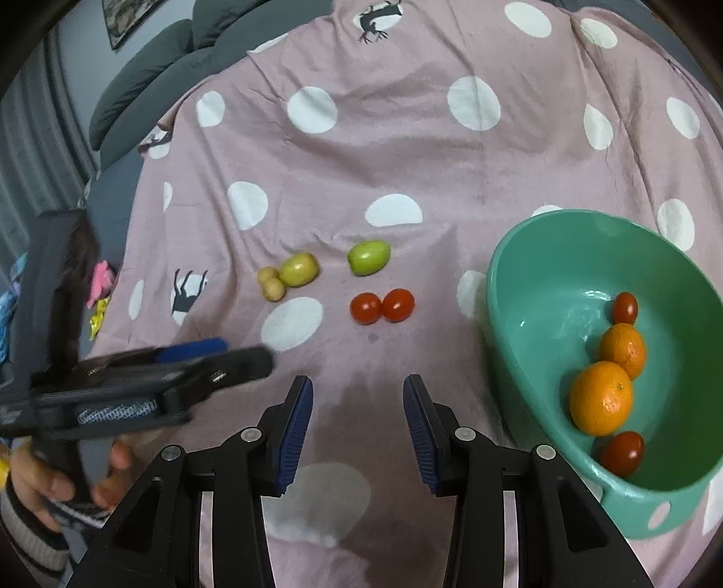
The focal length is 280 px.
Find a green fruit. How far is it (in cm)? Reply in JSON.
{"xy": [368, 257], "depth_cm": 27.7}
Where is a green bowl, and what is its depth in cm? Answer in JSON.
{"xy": [515, 317], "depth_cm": 18.1}
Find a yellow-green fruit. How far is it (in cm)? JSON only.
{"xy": [298, 269], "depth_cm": 29.5}
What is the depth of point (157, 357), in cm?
15.4
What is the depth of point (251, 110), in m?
0.299
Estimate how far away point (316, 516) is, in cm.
11.3
